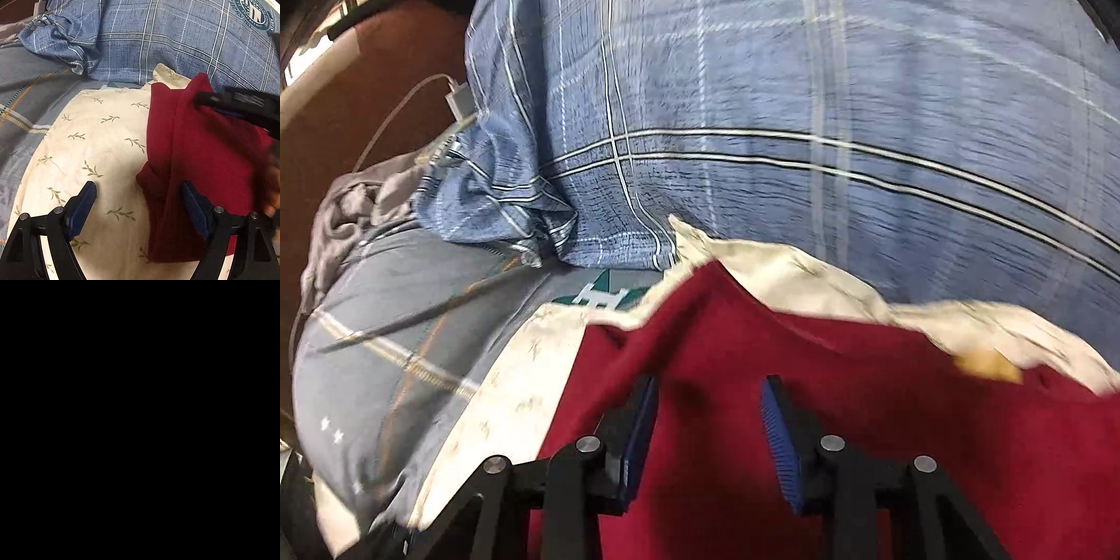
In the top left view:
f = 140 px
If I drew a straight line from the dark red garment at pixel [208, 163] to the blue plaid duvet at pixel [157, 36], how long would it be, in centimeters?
24.9 centimeters

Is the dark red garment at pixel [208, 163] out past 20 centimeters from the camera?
no

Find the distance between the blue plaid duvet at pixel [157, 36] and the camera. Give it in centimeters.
21.0 centimeters

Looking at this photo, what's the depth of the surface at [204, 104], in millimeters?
142 millimeters

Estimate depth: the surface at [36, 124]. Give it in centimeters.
17.2 centimeters

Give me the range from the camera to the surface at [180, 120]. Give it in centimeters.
14.2 centimeters

